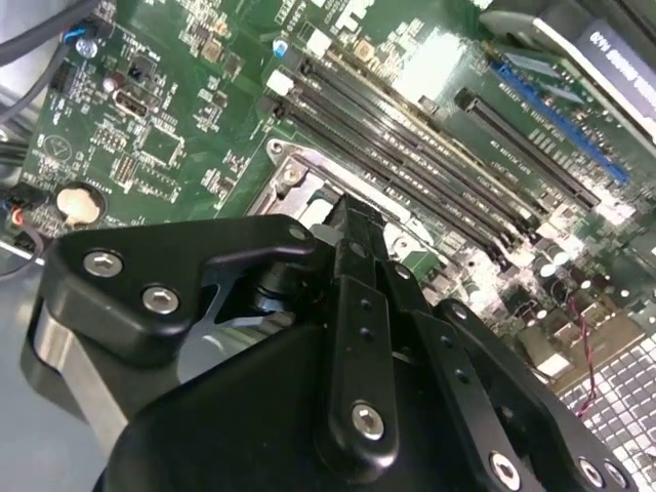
please estimate depth for the point at (283, 448)
6.2 cm
Find the depth of the point at (197, 18).
16.5 cm
I'd like the distance from the camera to the point at (224, 108).
18.4 cm
